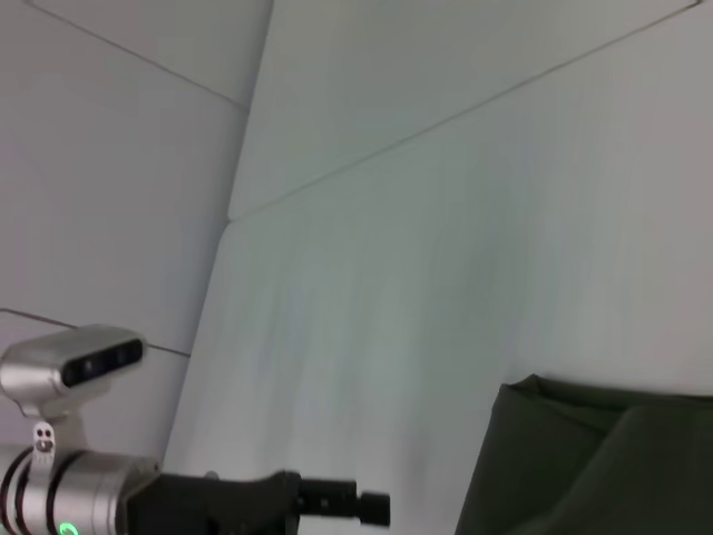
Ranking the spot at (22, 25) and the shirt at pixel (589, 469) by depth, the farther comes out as the spot at (22, 25).
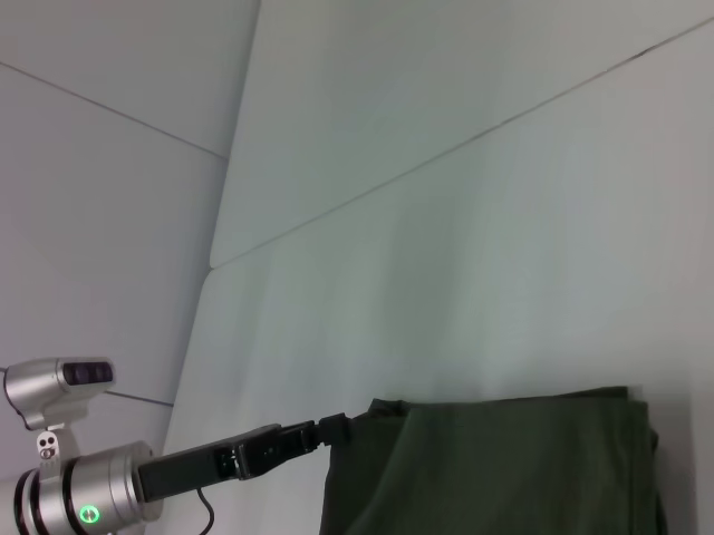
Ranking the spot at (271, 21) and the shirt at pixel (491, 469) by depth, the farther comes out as the spot at (271, 21).
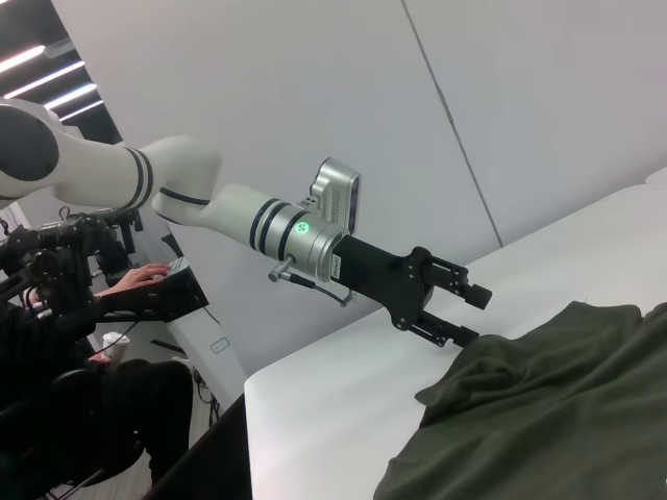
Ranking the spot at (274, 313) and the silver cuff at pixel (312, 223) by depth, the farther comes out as the spot at (274, 313).
